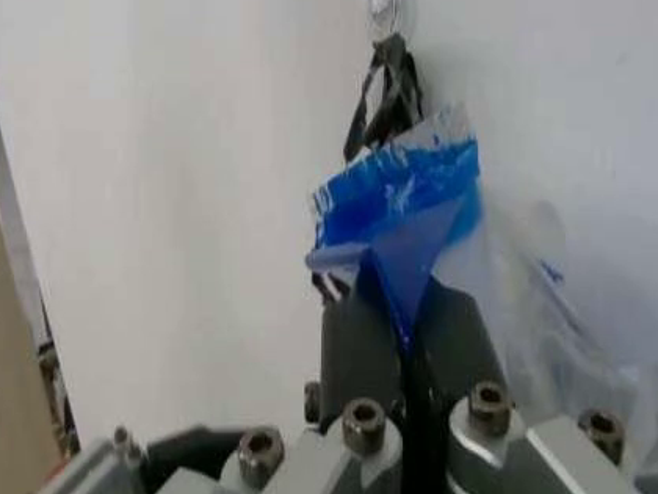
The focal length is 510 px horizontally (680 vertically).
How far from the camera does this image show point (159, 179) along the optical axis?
0.577m

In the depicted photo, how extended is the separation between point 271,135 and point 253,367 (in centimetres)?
17.7

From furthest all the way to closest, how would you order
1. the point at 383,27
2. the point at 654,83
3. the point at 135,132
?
the point at 135,132 → the point at 383,27 → the point at 654,83

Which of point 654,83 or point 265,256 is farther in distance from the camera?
point 265,256

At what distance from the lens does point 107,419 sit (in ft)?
2.549

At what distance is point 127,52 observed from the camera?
22.89 inches

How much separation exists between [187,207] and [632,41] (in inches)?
16.68

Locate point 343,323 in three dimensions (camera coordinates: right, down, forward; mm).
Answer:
(3, 13, 115)

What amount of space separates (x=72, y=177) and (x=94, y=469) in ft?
1.958

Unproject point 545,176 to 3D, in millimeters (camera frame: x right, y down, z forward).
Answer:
(127, -31, 298)

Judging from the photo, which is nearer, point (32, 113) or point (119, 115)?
point (119, 115)

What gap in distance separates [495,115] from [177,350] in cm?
43.3

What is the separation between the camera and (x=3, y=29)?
814 millimetres

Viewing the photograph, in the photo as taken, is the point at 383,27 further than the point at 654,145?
Yes

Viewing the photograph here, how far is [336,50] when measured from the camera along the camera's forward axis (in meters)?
0.388

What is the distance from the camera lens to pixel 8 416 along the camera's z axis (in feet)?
6.290

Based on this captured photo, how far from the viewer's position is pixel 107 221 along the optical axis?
26.68 inches

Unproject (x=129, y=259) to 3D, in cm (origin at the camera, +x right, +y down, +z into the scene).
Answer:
(-25.5, 1.2, 65.2)

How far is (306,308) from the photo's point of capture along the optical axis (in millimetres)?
449

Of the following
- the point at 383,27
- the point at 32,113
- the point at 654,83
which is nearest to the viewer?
the point at 654,83

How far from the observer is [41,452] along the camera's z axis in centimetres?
196.7

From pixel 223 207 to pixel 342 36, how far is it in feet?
0.624

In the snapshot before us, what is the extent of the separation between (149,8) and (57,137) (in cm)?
29.6
